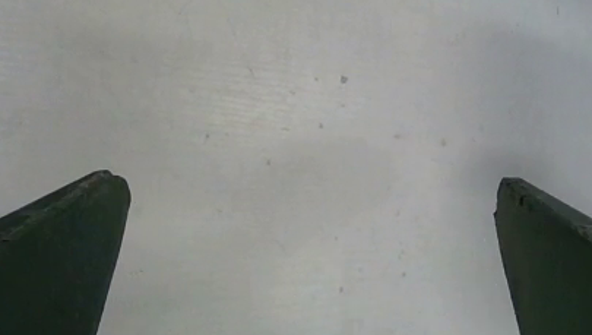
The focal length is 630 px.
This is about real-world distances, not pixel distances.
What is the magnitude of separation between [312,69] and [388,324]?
0.153 meters

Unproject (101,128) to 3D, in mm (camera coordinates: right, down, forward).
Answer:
(-80, -17, 265)

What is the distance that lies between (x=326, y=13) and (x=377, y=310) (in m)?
0.170

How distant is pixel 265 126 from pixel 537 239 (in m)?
0.211

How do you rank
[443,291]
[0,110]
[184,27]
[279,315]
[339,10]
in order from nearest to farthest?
[0,110] < [184,27] < [279,315] < [339,10] < [443,291]

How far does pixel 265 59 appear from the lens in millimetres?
317

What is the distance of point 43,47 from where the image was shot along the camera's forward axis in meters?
0.250

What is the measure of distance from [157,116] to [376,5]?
0.516 feet

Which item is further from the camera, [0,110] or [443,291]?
[443,291]

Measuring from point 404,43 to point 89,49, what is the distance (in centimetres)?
19.7

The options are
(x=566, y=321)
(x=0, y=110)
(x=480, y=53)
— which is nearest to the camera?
(x=566, y=321)

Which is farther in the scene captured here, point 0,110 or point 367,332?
point 367,332

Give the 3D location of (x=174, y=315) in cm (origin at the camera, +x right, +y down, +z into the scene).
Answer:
(-5.3, 6.4, 28.6)

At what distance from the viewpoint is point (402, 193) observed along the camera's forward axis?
381mm

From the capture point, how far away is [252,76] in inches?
12.27

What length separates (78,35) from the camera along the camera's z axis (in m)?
0.258

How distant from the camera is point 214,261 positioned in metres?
0.299

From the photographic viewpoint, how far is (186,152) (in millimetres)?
289

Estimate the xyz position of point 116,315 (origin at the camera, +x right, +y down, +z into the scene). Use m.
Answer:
(-0.073, 0.060, 0.269)

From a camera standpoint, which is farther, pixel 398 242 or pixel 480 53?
pixel 480 53

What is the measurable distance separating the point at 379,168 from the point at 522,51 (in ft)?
0.597

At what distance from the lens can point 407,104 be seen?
38.4cm

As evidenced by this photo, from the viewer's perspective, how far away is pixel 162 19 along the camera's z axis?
28.1cm
